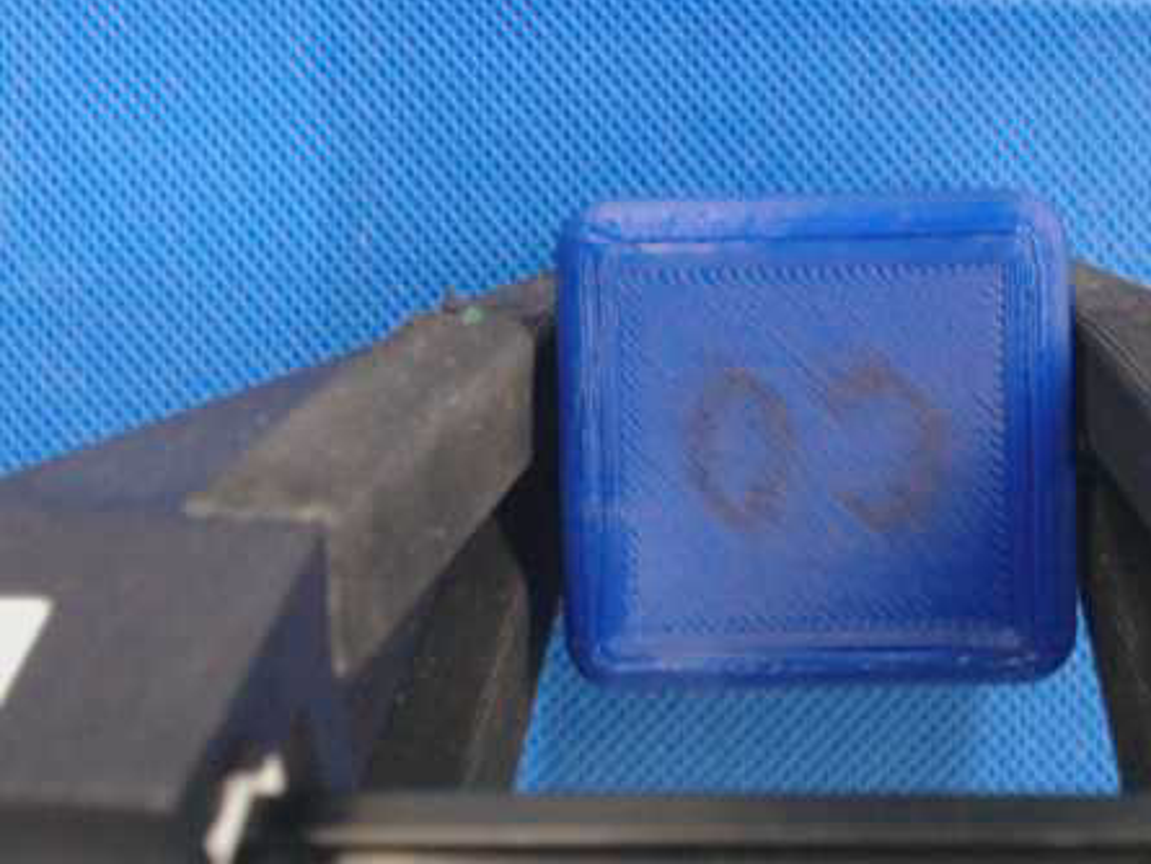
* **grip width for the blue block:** 41 millimeters.
